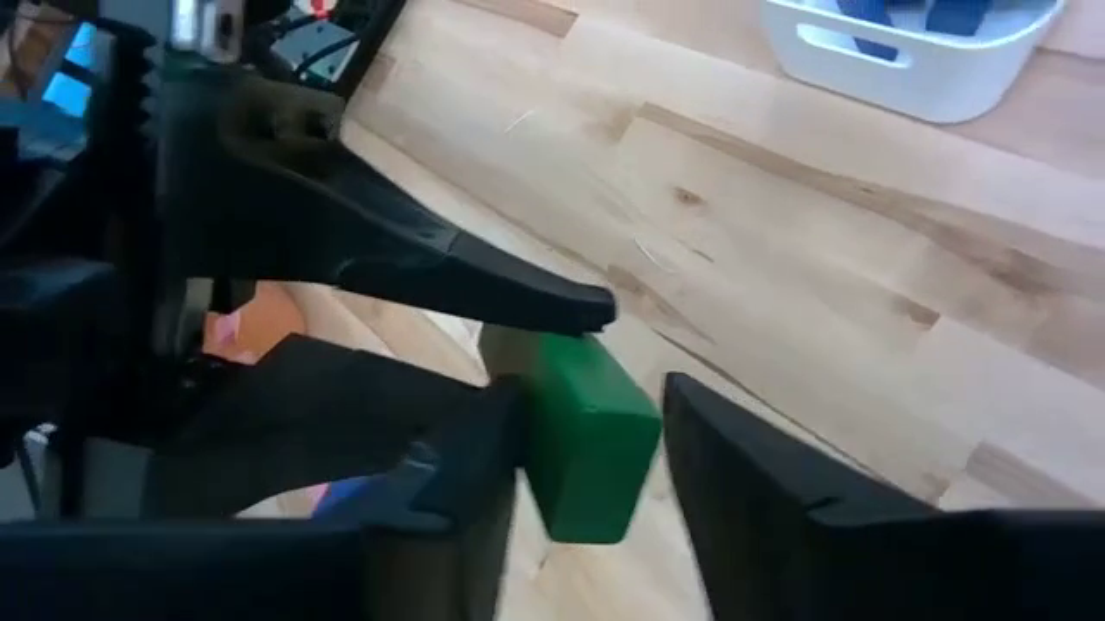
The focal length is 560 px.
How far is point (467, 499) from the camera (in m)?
0.062
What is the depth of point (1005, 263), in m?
0.273
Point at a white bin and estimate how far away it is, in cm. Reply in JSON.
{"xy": [950, 76], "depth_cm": 25.5}
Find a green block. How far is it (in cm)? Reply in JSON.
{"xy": [596, 416], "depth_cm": 8.3}
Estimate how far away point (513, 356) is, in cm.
11.6
